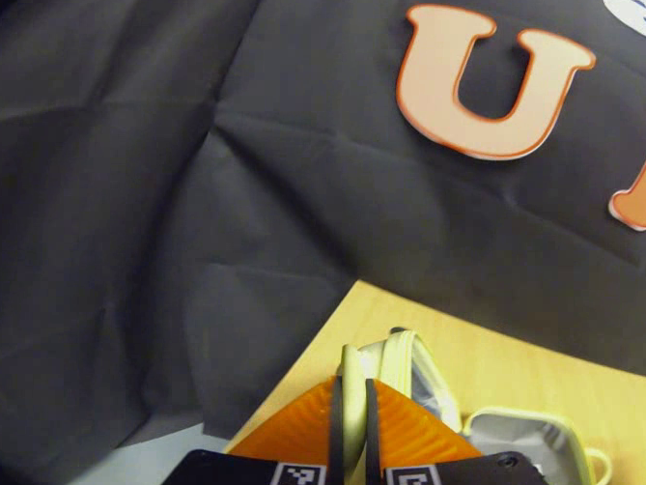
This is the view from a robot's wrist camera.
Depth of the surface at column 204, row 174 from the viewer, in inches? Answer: roughly 24.7 in
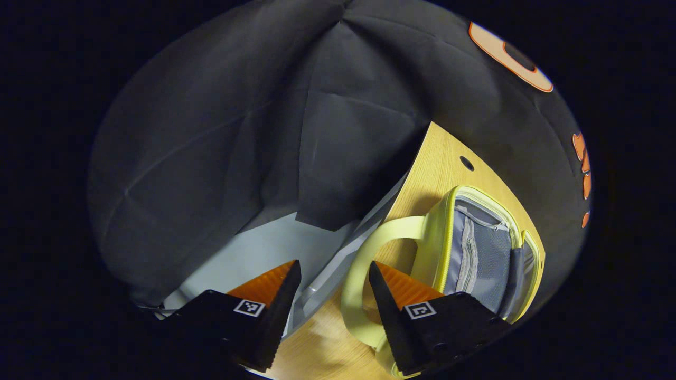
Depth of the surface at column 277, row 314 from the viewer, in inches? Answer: roughly 2.5 in
